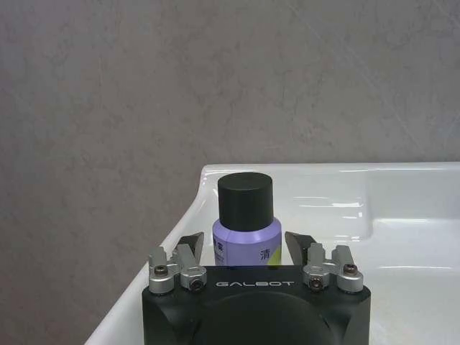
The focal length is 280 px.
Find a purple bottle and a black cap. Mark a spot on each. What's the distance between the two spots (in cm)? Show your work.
Purple bottle: at (246, 230), depth ≈ 16.6 cm
Black cap: at (245, 192), depth ≈ 15.9 cm
Difference across the image ≈ 2.3 cm
Depth difference = 16.6 - 15.9 = 0.7 cm
Distance = √(difference across the image² + depth difference²) = √(2.3² + 0.7²) = 2.4 cm
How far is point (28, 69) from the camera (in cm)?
41.4
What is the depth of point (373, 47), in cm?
32.6
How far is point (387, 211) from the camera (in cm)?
34.8
